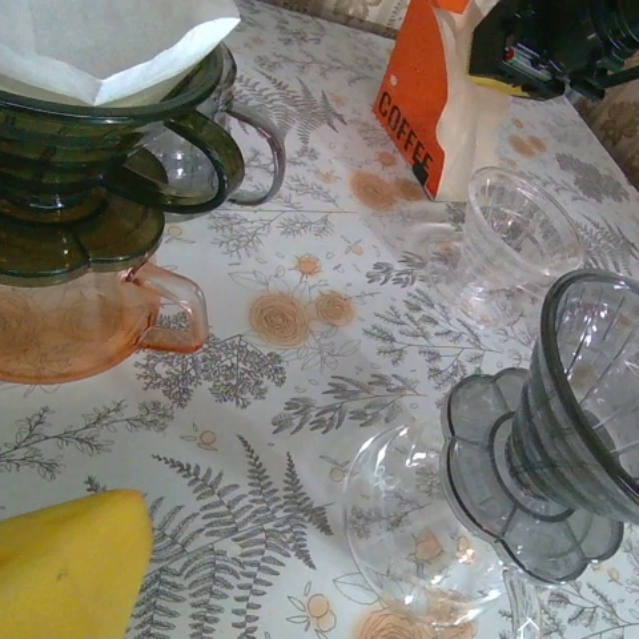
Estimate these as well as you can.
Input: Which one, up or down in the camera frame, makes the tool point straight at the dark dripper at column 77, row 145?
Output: up
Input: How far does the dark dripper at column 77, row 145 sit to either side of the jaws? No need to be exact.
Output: left 94 mm
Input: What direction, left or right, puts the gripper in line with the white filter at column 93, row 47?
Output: left
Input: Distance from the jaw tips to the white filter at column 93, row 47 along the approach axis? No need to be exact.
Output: roughly 133 mm
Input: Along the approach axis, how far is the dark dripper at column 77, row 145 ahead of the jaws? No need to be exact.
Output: roughly 89 mm
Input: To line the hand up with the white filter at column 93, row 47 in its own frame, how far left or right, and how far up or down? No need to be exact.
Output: left 106 mm, up 79 mm
